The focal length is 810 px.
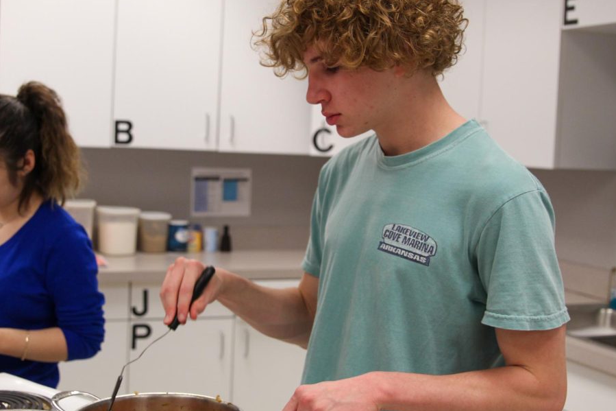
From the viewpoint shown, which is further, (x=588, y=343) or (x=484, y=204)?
(x=588, y=343)

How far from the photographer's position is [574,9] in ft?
9.23

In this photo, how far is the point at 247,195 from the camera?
4.05 m

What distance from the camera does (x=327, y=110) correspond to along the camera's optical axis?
132 centimetres

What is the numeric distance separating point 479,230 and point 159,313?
2.21 m

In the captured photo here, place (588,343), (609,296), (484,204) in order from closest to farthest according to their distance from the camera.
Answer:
1. (484,204)
2. (588,343)
3. (609,296)

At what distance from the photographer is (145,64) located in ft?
11.1

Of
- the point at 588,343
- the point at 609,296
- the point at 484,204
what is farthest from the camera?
the point at 609,296

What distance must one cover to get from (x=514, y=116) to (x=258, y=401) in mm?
1544

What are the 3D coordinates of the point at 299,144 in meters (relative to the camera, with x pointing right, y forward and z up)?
(-0.04, 3.71, 0.28)

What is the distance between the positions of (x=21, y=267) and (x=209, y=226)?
2256 mm

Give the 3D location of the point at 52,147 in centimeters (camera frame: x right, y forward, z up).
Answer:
(-58, 184, 13)

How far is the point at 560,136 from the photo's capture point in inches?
114

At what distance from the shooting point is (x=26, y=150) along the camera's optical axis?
181 centimetres

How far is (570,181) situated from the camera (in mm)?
3333

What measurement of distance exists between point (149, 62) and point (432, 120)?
2303mm

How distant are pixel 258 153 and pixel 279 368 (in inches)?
42.7

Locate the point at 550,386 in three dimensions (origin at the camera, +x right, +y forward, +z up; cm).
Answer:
(34, 117, -26)

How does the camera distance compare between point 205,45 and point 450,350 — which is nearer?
point 450,350

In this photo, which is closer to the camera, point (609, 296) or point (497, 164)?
point (497, 164)

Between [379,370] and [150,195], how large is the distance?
106 inches

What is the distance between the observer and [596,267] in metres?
3.20

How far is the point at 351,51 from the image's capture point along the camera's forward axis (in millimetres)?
1218
